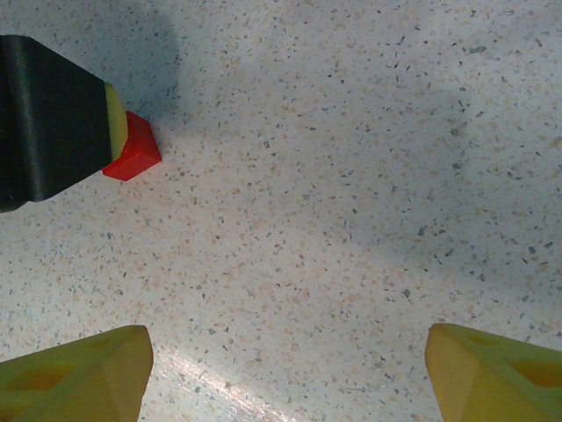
Comparing the surface at 163,154 and the surface at 96,100, the more distant object is the surface at 163,154.
Of the surface at 118,207 and the surface at 368,122, the one sitting further away is the surface at 118,207.
In camera coordinates, the surface at 246,71 has a depth of 8.4 inches.
